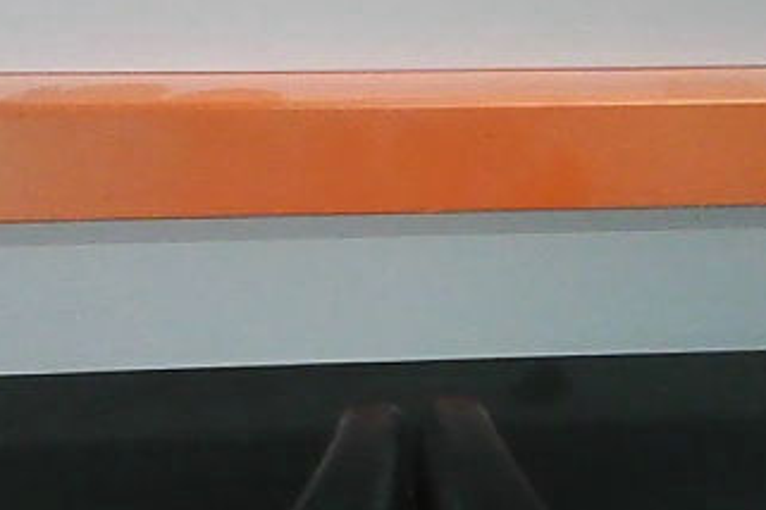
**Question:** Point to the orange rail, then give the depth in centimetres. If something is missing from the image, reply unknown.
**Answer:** 440,144, 21 centimetres

